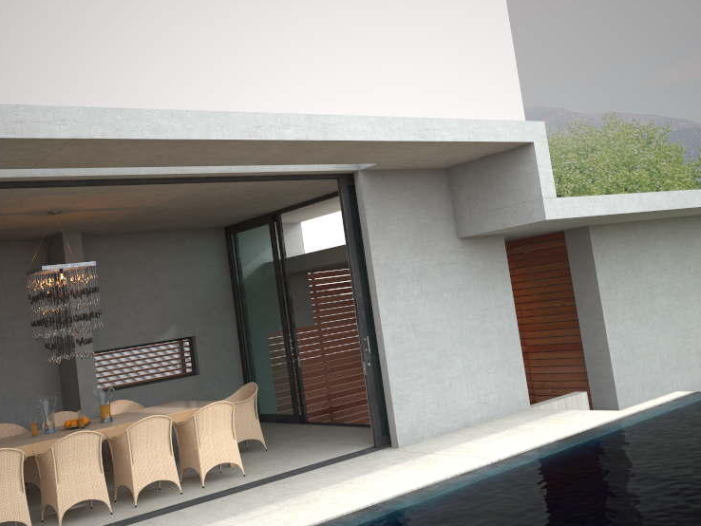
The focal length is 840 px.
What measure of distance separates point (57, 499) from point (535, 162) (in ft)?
20.1

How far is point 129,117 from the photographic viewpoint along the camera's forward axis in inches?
264

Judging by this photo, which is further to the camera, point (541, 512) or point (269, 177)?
point (269, 177)

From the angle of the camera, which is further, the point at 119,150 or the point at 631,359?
the point at 631,359

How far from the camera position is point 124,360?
13.2 m

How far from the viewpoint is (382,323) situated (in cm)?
986

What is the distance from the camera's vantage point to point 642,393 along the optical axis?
12640 millimetres

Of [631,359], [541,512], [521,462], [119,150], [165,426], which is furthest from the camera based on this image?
[631,359]

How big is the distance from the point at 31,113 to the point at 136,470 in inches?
160

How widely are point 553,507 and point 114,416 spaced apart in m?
5.95

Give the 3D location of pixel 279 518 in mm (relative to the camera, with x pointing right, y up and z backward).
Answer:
(-601, -2190, -7393)

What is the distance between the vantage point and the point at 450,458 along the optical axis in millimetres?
8797

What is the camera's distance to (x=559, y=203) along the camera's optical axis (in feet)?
31.9

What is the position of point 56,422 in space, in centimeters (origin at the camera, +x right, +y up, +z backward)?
(-370, -201, -1095)

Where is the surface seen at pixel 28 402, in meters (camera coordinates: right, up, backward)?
(-4.48, -1.93, -12.14)

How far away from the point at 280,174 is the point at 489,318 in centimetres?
344

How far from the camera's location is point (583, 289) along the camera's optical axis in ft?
41.2

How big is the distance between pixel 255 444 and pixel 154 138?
5842 millimetres

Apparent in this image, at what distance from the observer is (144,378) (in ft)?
43.7

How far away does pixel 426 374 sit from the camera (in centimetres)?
1017

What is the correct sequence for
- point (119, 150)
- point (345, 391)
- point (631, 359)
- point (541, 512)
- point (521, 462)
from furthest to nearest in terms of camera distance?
point (345, 391) → point (631, 359) → point (521, 462) → point (119, 150) → point (541, 512)

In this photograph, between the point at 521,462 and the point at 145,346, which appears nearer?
the point at 521,462

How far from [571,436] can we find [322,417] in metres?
7.17
